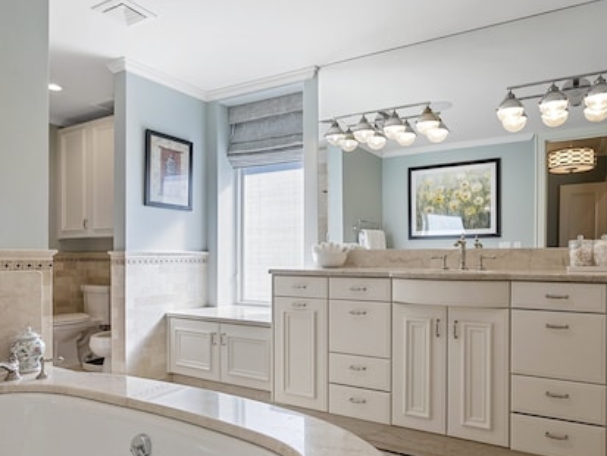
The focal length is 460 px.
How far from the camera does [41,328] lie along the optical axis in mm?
2173

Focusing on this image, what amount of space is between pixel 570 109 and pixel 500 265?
0.91m

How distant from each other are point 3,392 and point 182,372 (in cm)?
174

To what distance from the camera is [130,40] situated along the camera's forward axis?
302cm

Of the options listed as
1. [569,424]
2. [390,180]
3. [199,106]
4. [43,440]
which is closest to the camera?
[43,440]

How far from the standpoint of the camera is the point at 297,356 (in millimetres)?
2700

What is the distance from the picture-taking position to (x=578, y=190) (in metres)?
2.48

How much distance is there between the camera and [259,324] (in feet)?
9.99

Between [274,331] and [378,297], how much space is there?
721 mm

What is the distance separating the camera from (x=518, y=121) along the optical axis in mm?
2648

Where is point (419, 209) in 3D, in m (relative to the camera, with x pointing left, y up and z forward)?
(-0.72, 0.11, 2.90)

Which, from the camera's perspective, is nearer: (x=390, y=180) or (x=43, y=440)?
(x=43, y=440)

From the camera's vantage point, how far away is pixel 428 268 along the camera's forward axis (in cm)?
279

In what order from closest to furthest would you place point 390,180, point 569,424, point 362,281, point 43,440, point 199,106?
point 43,440, point 569,424, point 362,281, point 390,180, point 199,106

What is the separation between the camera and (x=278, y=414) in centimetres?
136

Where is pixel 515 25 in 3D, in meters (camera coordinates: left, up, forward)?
(-1.18, 1.12, 2.66)

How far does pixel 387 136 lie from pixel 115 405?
225cm

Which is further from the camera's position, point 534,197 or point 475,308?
point 534,197

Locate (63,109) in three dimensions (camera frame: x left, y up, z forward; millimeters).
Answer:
(2100, 1027, 4161)

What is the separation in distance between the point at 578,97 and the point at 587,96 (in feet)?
0.16

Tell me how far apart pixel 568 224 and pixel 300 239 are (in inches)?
75.7

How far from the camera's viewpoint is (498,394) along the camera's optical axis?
2.10 meters

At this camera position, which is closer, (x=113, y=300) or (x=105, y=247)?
(x=113, y=300)
